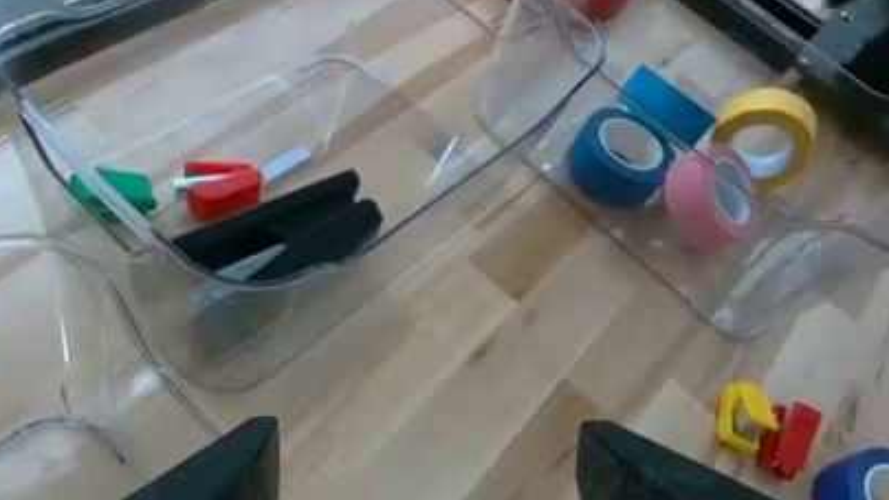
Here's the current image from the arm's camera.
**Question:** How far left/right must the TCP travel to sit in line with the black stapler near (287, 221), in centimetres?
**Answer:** Estimate: 5.1 centimetres left.

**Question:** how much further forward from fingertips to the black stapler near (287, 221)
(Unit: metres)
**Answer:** 0.253 metres ahead.

